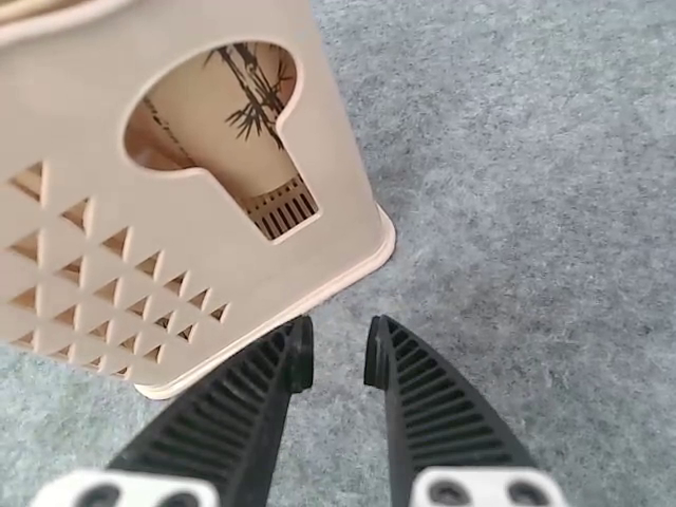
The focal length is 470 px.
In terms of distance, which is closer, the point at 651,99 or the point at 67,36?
the point at 67,36

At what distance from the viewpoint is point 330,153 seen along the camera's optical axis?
0.515 ft

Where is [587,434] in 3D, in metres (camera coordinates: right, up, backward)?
(0.085, -0.064, -0.170)

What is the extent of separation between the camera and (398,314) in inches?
8.22

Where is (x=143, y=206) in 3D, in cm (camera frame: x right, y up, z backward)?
(-5.7, 1.3, -13.4)

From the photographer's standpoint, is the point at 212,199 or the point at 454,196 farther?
the point at 454,196

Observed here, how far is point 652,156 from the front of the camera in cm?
21.2

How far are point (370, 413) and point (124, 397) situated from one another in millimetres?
120

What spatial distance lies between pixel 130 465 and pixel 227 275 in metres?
0.103

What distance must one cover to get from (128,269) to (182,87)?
0.062 m

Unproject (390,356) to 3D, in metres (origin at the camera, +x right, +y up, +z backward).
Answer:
(0.011, -0.026, -0.120)

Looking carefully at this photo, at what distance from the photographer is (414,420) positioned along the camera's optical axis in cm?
9.7

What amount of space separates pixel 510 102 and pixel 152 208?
0.189 metres

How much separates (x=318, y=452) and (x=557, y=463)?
8.9 cm

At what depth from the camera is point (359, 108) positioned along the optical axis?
0.273m

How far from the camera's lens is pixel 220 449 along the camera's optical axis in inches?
3.29

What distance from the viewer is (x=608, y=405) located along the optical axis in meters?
0.172

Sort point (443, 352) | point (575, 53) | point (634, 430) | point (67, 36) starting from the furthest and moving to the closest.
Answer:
1. point (575, 53)
2. point (443, 352)
3. point (634, 430)
4. point (67, 36)

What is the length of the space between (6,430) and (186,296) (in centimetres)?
14.5

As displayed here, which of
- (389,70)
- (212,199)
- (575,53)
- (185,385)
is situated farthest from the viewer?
(389,70)

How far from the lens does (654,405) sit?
168 mm

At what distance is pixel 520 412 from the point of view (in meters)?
0.178

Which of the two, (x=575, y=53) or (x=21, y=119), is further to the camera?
(x=575, y=53)
